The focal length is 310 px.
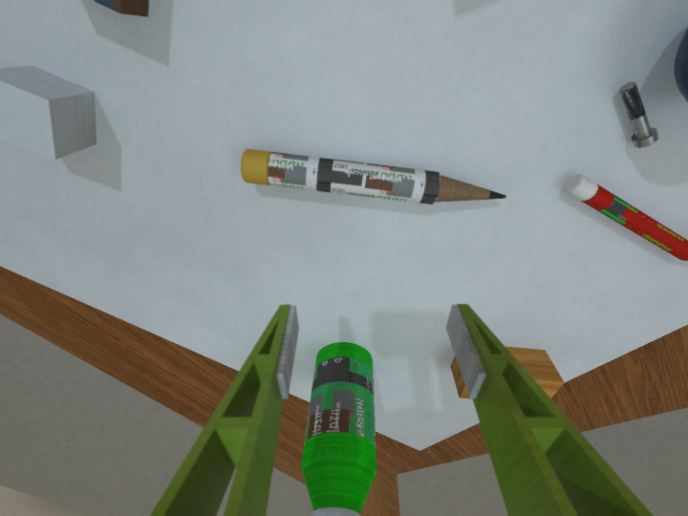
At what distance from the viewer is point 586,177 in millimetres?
164

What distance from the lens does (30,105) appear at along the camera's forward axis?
0.443 feet

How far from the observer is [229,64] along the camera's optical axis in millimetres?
147

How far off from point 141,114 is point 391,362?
0.25 metres

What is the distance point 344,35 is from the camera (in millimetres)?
139

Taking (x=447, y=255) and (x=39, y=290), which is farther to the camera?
(x=39, y=290)

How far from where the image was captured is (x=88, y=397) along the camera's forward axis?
1.87m

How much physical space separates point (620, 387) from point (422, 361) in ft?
0.60

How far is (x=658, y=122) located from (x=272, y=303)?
24.8 centimetres

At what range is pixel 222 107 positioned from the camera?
158 millimetres

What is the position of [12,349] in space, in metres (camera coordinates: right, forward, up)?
(-1.752, 1.632, -0.483)

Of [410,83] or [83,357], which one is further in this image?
[83,357]

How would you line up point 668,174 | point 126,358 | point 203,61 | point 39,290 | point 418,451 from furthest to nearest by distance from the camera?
point 418,451 → point 126,358 → point 39,290 → point 668,174 → point 203,61

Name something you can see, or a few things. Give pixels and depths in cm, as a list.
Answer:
- marker [356, 179]: 15.9 cm
- cube [45, 112]: 13.6 cm
- bottle [340, 431]: 19.8 cm
- bolt [637, 117]: 14.6 cm
- pen [627, 215]: 17.1 cm

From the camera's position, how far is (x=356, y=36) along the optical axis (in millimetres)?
139

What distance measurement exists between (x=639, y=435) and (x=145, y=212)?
2740mm

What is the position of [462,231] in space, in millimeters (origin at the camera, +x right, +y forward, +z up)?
(74, 193, 16)

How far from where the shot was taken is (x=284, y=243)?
8.03 inches
